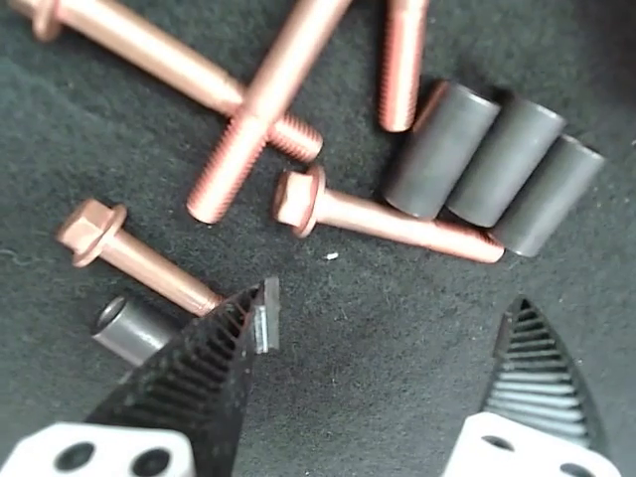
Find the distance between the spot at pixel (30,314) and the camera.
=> Estimated at 0.151 meters.
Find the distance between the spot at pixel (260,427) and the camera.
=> Estimated at 0.175 meters.
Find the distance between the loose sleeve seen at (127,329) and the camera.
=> Estimated at 0.136 meters.
